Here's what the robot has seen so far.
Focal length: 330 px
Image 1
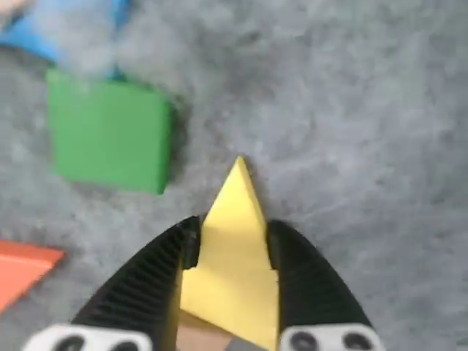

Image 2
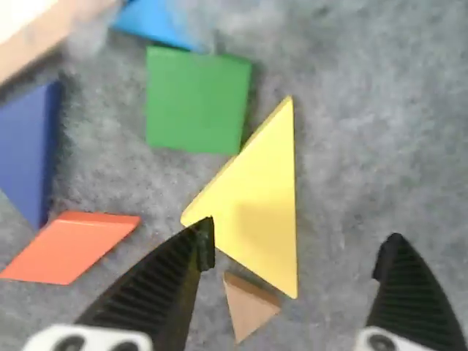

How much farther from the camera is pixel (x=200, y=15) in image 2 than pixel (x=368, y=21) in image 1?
2.4 cm

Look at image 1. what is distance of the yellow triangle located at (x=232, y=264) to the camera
~12.0 cm

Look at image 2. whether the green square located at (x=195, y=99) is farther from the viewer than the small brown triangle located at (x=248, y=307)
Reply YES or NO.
NO

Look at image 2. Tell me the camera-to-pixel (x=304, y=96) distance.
~12.8 cm

